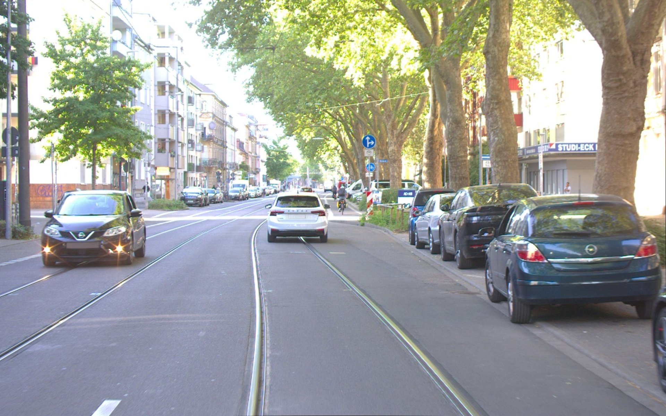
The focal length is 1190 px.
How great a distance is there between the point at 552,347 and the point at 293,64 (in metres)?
69.0

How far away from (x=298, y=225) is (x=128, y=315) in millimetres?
18204

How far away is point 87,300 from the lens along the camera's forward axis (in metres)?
16.6

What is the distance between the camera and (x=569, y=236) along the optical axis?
13113mm

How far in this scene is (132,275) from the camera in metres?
21.3

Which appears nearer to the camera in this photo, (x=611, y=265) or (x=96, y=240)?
(x=611, y=265)

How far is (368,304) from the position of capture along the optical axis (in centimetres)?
1589

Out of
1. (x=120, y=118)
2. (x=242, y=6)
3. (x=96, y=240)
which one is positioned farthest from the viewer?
(x=120, y=118)

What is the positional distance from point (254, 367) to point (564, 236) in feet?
14.5

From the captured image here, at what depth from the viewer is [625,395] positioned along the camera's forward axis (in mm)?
9034

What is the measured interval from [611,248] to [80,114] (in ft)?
161

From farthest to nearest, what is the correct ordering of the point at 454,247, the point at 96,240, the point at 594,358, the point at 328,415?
the point at 454,247
the point at 96,240
the point at 594,358
the point at 328,415

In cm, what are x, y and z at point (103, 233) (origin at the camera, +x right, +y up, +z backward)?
(-452, -59, -2366)

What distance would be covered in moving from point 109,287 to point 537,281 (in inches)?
322

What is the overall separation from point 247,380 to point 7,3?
96.4ft

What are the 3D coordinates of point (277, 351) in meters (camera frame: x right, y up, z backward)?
(-0.51, -1.41, -11.40)

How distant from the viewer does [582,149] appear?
2917 inches

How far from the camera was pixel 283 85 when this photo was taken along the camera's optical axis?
79651mm

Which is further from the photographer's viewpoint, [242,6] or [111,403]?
[242,6]

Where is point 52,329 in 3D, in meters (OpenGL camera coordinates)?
(-3.09, -1.38, -13.18)

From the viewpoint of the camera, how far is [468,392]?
358 inches

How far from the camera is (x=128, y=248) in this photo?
23.7 meters

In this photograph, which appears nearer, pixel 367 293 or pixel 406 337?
pixel 406 337
